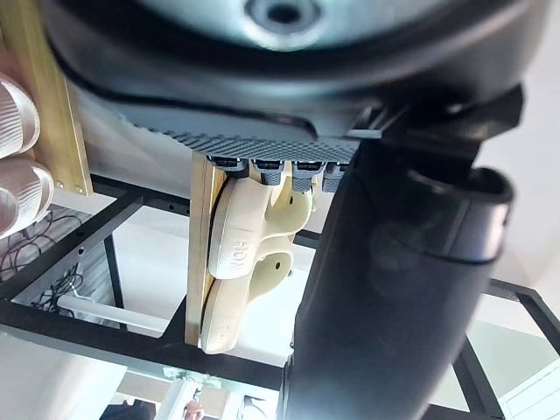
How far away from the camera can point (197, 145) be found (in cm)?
7.5

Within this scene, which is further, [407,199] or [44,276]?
[44,276]

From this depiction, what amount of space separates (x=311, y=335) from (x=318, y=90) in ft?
0.177

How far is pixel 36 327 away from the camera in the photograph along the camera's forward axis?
251 mm

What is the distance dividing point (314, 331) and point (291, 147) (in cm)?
4.5

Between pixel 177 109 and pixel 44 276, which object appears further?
pixel 44 276

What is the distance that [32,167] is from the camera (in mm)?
371

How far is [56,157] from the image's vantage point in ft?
1.245

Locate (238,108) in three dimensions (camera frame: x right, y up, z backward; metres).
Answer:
(-0.010, 0.022, -0.048)

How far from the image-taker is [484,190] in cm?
4.7

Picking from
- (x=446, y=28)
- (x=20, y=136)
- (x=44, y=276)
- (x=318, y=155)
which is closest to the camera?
(x=446, y=28)

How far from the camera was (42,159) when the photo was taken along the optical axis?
378mm

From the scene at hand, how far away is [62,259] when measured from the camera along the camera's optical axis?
0.324m

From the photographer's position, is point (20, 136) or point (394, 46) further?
point (20, 136)

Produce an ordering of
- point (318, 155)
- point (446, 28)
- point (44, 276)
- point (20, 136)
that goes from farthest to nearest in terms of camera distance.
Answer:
point (20, 136), point (44, 276), point (318, 155), point (446, 28)

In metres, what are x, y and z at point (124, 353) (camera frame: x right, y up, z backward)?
(-0.164, -0.127, -0.257)

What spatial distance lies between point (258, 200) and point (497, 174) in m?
0.144

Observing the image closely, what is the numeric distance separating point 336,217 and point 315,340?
0.030 meters

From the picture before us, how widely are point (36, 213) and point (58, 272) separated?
144mm

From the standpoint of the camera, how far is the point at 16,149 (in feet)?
1.143

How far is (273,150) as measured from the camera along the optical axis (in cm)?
6.9

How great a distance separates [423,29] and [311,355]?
67 millimetres

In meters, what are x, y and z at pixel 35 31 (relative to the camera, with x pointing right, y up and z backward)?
(-0.300, 0.226, -0.293)
